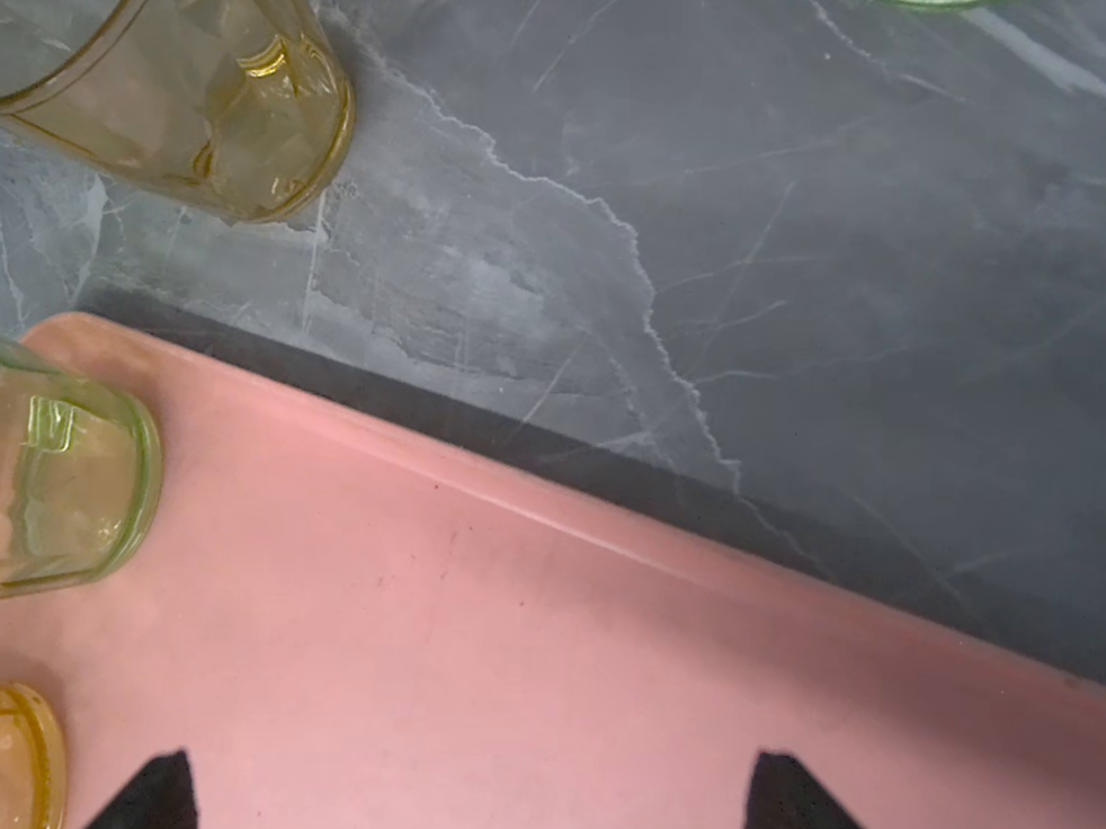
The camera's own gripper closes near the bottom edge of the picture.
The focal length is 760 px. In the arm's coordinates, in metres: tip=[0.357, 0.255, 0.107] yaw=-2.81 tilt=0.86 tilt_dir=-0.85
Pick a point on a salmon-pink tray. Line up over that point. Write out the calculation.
Salmon-pink tray: at (469, 682)
Going straight down, the gripper lands at: (610, 712)
Offset right in the picture ≈ -0.034 m
Offset up in the picture ≈ 0.005 m
Picture right, in the arm's axes = (cos(yaw), sin(yaw)) = (cos(-2.81), sin(-2.81)) = (-0.946, -0.326)
Picture up, in the arm's axes = (-sin(yaw), cos(yaw)) = (0.326, -0.946)
Move = offset right * picture right + offset up * picture up = -0.034 * (-0.946, -0.326) + 0.005 * (0.326, -0.946) = (0.034, 0.006) m
Goal = tip + move = (0.357, 0.255) + (0.034, 0.006) = (0.391, 0.261) m
Distance to move = sqrt(0.034^2 + 0.006^2) = 0.035 m
Lined up already (within 0.02 m)? 0.035 >= 0.02, so no
